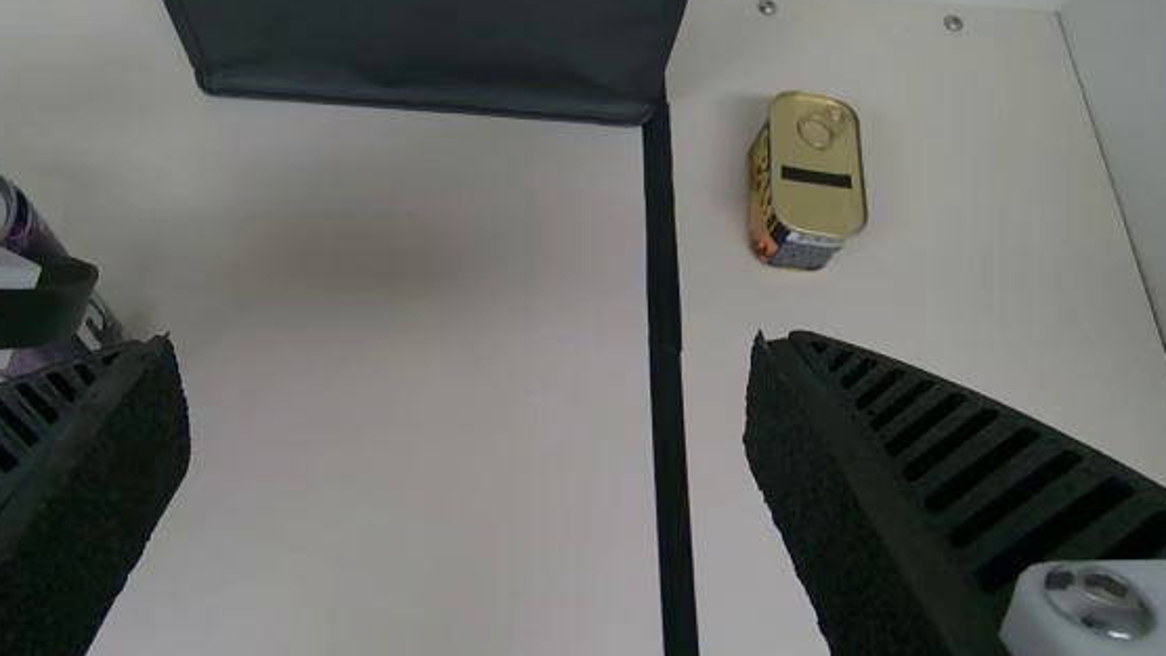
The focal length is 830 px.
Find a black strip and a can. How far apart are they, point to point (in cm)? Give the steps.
Black strip: pixel (661, 231), depth ~ 50.9 cm
Can: pixel (806, 170), depth ~ 48.1 cm
Difference in the image plane ~ 8.7 cm
Depth difference = 50.9 - 48.1 = 2.8 cm
Straight-line distance = sqrt(difference in the image plane**2 + depth difference**2) = sqrt(8.7**2 + 2.8**2) = 9.1 cm
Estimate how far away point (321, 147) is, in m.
0.517
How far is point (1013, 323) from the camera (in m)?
0.500
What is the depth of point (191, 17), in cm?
47.8
